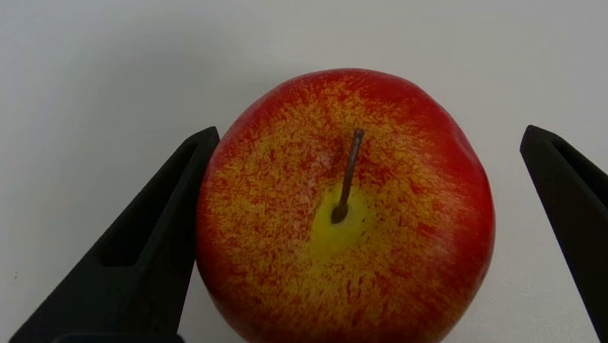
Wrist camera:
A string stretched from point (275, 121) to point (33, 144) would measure 13.2 cm.
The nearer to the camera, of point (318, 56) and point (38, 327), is point (38, 327).
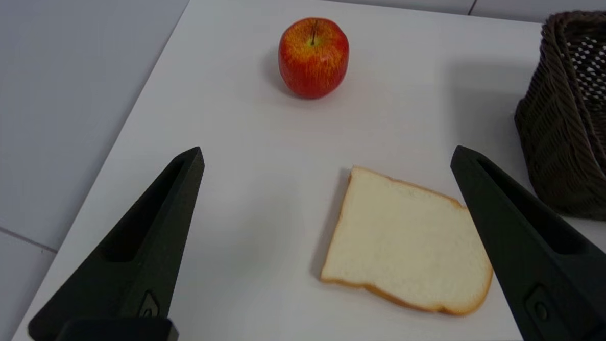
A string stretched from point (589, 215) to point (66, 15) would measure 49.4 cm.
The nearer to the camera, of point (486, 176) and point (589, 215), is point (486, 176).
